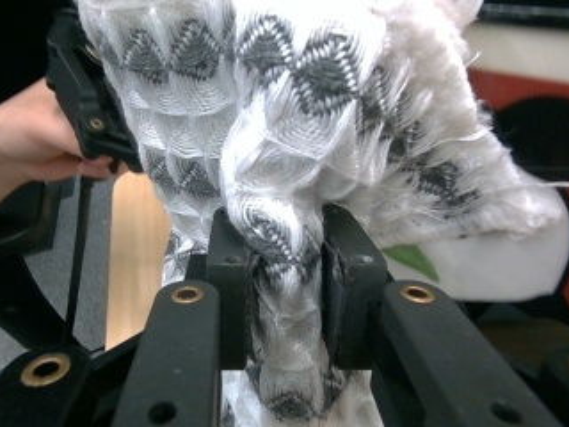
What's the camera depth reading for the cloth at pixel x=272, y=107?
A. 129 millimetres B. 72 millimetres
B
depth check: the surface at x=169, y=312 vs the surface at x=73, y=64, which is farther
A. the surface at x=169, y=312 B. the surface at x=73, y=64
B
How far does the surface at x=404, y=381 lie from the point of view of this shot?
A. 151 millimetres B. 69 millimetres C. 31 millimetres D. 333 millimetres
B
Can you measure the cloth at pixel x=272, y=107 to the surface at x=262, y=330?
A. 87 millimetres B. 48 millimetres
B
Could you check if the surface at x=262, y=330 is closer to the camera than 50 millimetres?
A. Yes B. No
B
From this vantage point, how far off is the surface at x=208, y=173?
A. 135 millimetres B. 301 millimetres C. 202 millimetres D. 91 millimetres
D
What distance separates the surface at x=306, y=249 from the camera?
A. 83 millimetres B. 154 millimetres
A
